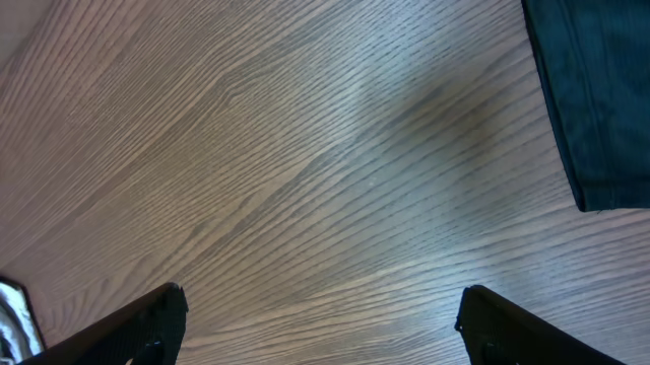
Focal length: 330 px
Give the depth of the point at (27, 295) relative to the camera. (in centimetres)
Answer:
The camera is 48.7 centimetres from the point at (27, 295).
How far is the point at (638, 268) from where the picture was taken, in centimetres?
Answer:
It's about 24.0 centimetres away.
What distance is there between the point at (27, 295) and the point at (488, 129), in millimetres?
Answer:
Straight line: 647 millimetres.
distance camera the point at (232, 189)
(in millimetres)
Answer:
Its depth is about 321 millimetres.
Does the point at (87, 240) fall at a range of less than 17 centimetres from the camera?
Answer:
no
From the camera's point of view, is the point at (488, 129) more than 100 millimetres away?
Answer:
yes
